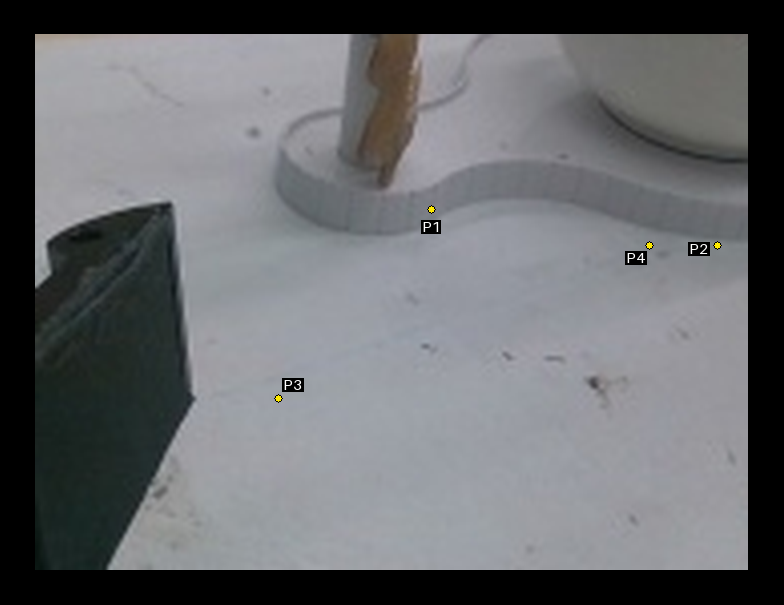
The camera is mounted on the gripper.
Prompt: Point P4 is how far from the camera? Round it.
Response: I'd estimate 30 centimeters.

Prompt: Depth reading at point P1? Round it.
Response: Approximately 29 centimeters.

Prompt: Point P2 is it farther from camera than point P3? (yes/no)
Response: yes

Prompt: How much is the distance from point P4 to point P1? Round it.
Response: 8 centimeters or so.

